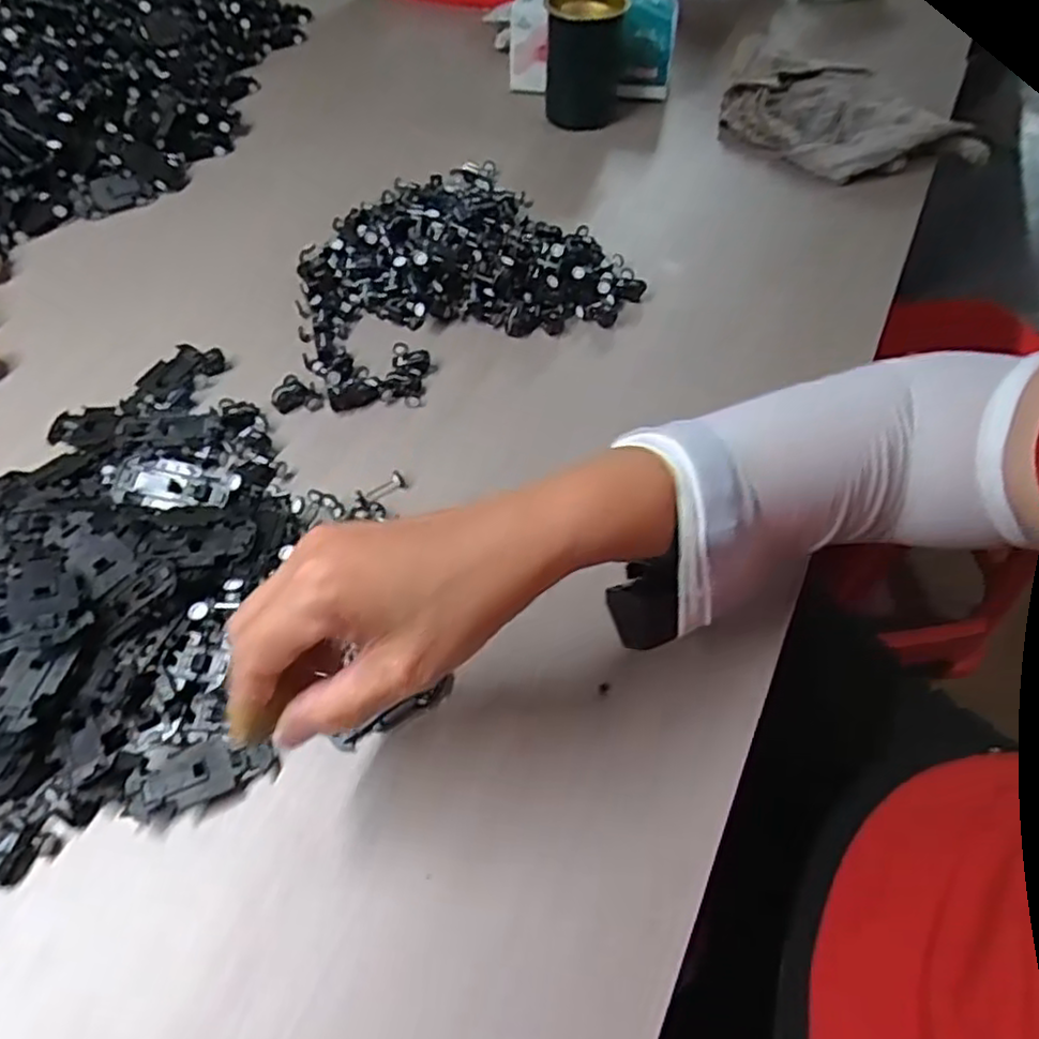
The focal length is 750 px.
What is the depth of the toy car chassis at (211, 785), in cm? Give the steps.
Endpoints: (124, 813), (267, 746)
Physical span ≈ 7.6 cm
Span in the image = √((267 - 124)² + (813 - 746)²) = 158 px
Depth = focal length · physical span / span in the image = 750 · 7.6 / 158 = 36.1 cm
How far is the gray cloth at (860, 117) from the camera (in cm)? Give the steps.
Endpoints: (732, 78), (984, 162)
Physical span ≈ 24.4 cm
Span in the image = √((984 - 732)² + (162 - 78)²) = 266 px
Depth = focal length · physical span / span in the image = 750 · 24.4 / 266 = 68.8 cm
